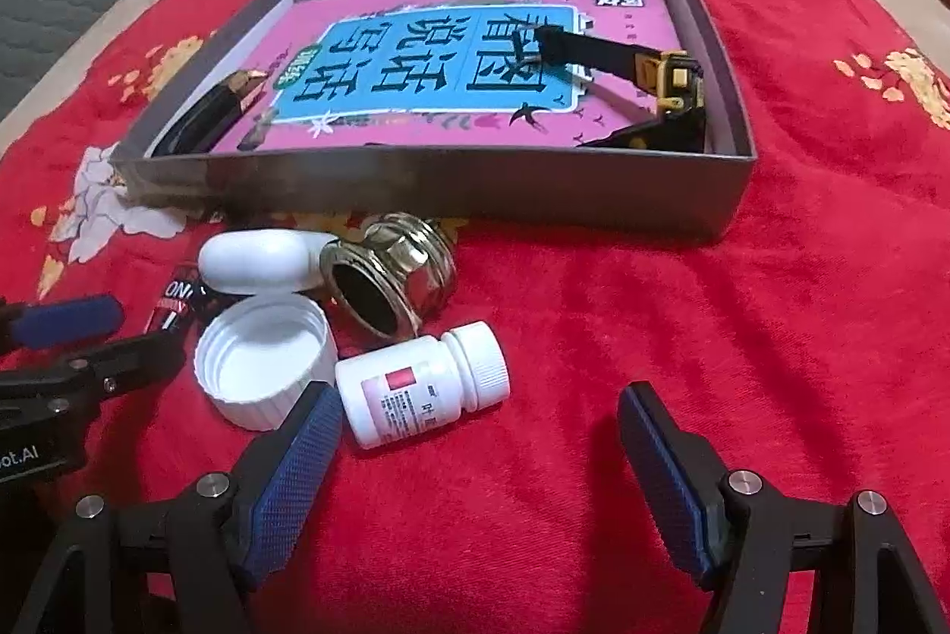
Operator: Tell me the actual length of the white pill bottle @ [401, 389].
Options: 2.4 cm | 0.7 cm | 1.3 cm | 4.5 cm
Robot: 4.5 cm
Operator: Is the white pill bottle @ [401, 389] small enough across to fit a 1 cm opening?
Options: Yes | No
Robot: No
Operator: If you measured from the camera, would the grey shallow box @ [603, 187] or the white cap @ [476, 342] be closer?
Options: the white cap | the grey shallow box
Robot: the white cap
